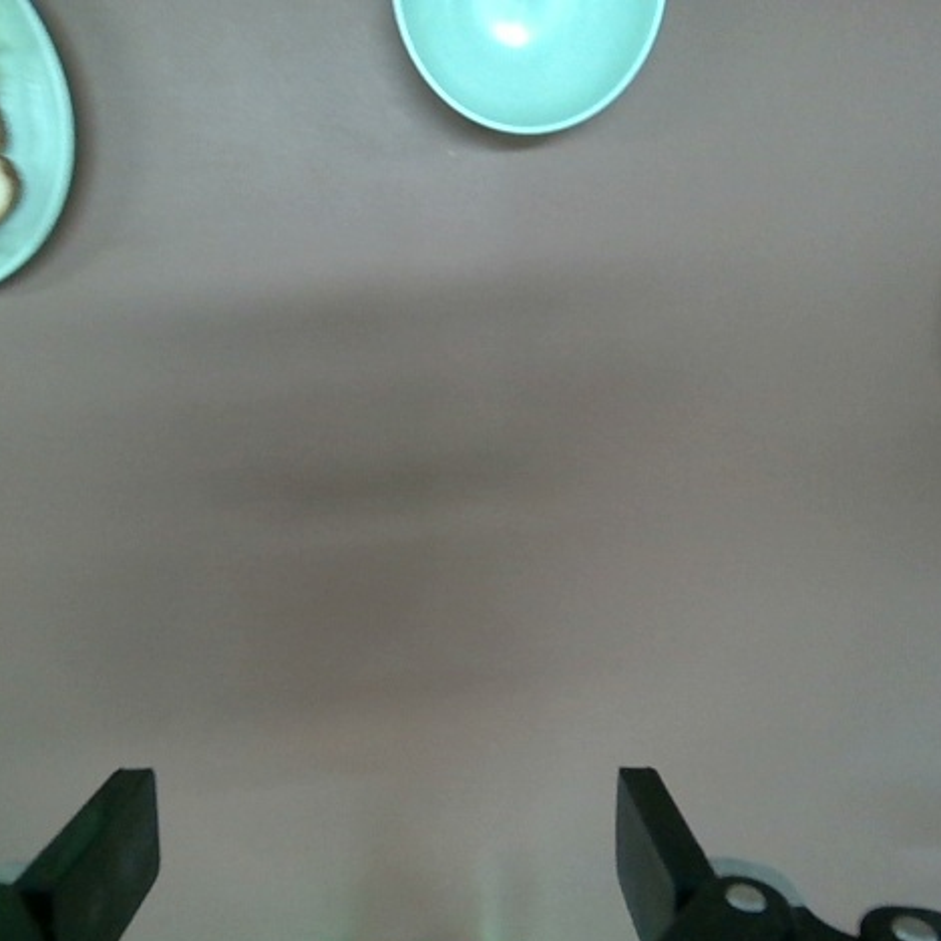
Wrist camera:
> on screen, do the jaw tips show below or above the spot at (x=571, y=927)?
above
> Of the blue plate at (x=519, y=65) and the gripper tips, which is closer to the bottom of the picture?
the gripper tips
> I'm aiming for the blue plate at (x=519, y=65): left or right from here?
right
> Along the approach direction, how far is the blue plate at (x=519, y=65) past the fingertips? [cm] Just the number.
28.2
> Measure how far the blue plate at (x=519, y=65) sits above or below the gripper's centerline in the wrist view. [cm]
up: 27.0
